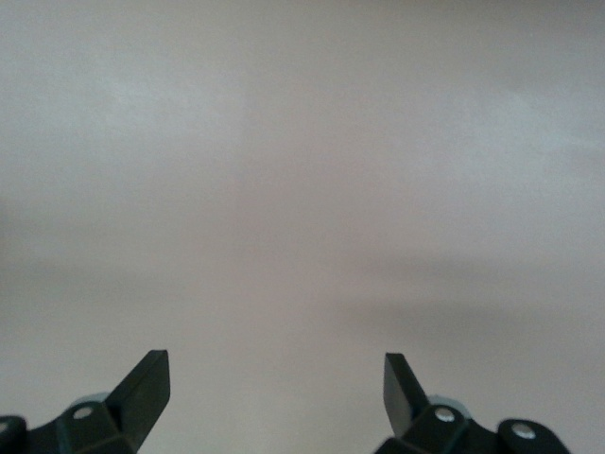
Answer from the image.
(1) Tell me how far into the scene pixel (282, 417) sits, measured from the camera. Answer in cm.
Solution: Seen from the camera, pixel (282, 417) lies at a depth of 54.9 centimetres.
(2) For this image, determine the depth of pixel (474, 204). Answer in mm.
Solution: In this image, the depth of pixel (474, 204) is roughly 501 millimetres.
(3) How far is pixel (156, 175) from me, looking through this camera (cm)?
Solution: The depth of pixel (156, 175) is 49.2 centimetres.
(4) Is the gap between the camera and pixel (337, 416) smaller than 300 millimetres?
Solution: no
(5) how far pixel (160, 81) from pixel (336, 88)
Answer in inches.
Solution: Straight-line distance, pixel (160, 81) to pixel (336, 88): 9.0 inches.
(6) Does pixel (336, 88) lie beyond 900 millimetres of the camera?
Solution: no
